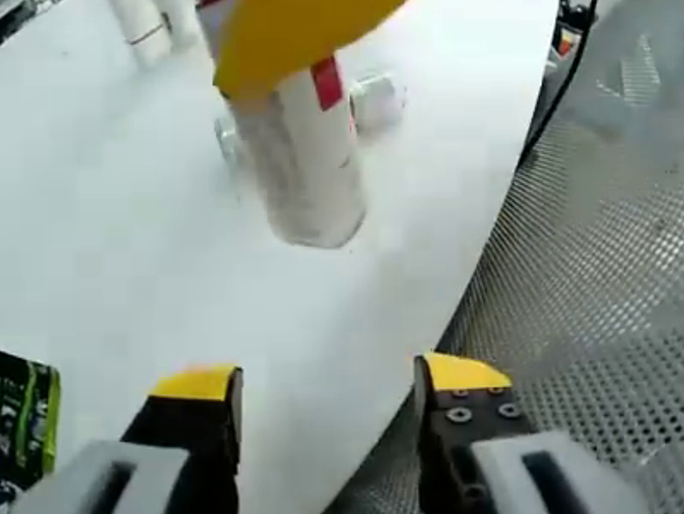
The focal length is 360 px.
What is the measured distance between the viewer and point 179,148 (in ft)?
0.76

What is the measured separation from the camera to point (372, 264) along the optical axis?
0.597ft

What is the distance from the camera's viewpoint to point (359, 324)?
167 mm

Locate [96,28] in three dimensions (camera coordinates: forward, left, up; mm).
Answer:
(391, 396, 347)

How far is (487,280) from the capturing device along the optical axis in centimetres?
17.8

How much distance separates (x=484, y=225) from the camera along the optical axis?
0.617 ft

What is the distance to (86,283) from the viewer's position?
181 mm

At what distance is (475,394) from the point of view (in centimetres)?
8.8

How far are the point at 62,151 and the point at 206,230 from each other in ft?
0.63

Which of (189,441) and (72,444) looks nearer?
(189,441)

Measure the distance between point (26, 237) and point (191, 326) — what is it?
0.568 ft

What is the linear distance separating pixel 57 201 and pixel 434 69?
323 millimetres

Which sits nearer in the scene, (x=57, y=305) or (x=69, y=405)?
(x=69, y=405)

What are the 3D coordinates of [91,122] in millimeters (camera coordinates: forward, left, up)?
(258, 232, 114)

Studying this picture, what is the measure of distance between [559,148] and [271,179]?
206 millimetres

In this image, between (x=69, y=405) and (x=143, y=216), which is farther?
(x=143, y=216)

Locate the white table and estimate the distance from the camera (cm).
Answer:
[81, 196], 21.6 cm

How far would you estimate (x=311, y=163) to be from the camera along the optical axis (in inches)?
3.66

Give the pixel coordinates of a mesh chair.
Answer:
[683, 266]

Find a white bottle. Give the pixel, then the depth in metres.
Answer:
[304, 161], 0.092 metres
